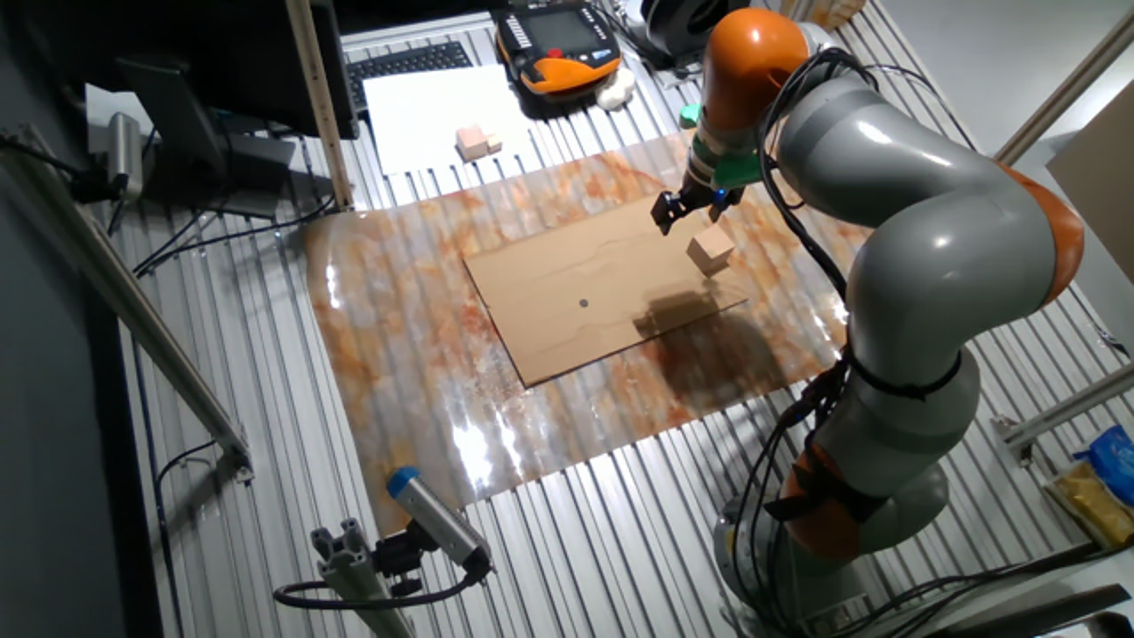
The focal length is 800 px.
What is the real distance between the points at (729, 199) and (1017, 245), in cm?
63.4
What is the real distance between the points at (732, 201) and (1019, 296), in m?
0.634
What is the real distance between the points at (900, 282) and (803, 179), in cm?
20.7
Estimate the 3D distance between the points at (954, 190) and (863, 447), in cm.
29.6
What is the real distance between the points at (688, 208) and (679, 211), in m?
0.017
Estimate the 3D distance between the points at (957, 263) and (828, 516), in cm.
37.2
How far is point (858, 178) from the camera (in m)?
0.831
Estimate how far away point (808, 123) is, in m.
0.870
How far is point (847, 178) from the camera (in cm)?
83.5
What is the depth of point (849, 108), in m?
0.848
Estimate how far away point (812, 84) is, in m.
1.008
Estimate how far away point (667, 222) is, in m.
1.290
